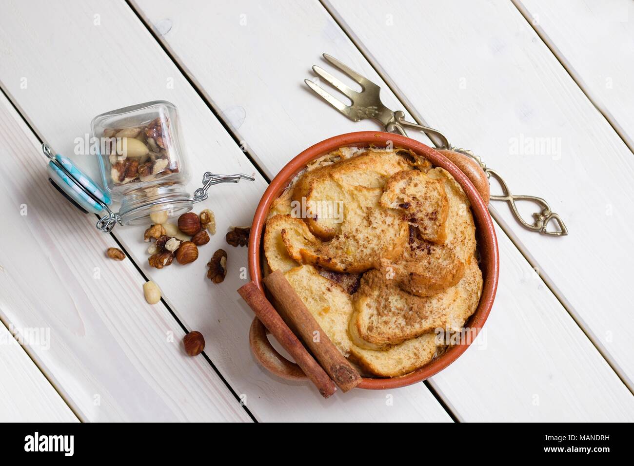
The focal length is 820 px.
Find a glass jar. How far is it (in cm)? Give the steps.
Position in the image: (133, 168)
Edges: (49, 178), (251, 176)
Size in pixels = √((251 - 49)² + (178 - 176)²) = 202 px
Actual size ≈ 14.0 cm
Distance = focal length · actual size / size in pixels = 820 · 14.0 / 202 = 56.8 cm
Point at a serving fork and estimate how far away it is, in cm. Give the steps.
Position in the image: (399, 126)
Edges: (313, 67), (566, 232)
Size in pixels = √((566 - 313)² + (232 - 67)²) = 302 px
Actual size ≈ 22.3 cm
Distance = focal length · actual size / size in pixels = 820 · 22.3 / 302 = 60.5 cm
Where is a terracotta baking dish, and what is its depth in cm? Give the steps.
Position in the image: (482, 247)
Edges: (256, 283), (492, 224)
Size in pixels = √((492 - 256)² + (283 - 224)²) = 243 px
Actual size ≈ 15.5 cm
Distance = focal length · actual size / size in pixels = 820 · 15.5 / 243 = 52.3 cm
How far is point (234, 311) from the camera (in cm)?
59.3
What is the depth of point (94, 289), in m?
0.60
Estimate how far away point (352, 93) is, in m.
0.61
